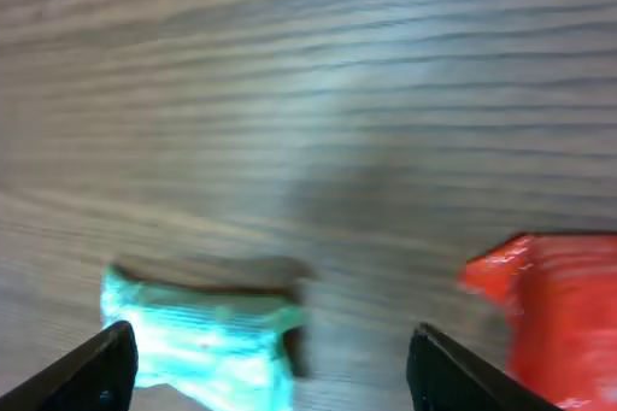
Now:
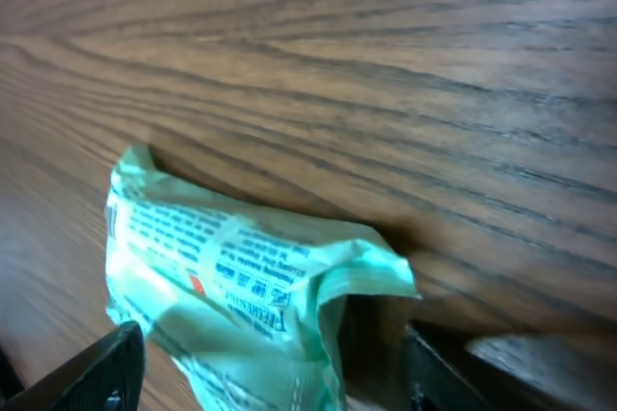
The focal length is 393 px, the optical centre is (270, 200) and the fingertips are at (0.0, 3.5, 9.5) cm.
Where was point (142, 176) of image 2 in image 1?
[126, 289]
